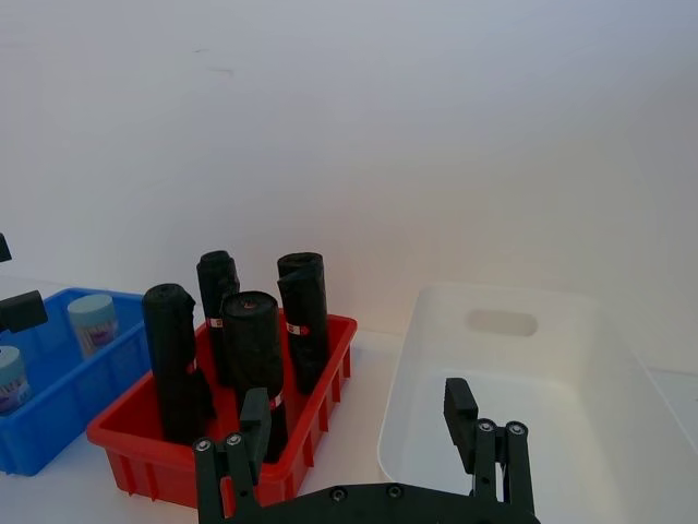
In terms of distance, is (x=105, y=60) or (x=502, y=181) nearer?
(x=502, y=181)

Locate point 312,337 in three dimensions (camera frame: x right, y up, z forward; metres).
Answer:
(-0.037, -0.080, 0.458)

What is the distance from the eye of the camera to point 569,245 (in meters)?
0.50

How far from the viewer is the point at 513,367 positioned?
1.645 feet

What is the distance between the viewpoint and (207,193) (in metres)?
0.62

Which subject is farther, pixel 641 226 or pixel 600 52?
pixel 641 226

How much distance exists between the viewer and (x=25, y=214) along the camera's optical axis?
2.392 feet

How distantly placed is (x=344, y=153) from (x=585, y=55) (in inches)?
10.93

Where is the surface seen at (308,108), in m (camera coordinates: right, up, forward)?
(-0.049, 0.191, 0.532)

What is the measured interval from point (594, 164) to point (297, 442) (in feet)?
1.36

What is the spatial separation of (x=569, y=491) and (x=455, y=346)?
0.617 feet

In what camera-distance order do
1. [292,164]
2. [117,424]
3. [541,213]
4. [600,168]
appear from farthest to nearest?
1. [292,164]
2. [541,213]
3. [600,168]
4. [117,424]

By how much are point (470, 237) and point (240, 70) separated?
35.7 centimetres

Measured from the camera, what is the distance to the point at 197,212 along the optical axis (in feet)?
2.07

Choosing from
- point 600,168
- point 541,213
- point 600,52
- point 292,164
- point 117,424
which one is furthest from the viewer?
point 292,164

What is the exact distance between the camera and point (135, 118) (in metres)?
0.60

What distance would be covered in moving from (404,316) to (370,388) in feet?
0.44

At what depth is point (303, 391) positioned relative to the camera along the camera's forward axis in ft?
1.58

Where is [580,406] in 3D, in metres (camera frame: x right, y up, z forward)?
(0.245, -0.152, 0.448)

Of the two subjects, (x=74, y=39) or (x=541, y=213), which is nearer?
(x=541, y=213)

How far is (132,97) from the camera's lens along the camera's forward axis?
593 millimetres

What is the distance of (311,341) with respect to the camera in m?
0.46

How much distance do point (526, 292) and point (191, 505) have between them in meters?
0.39
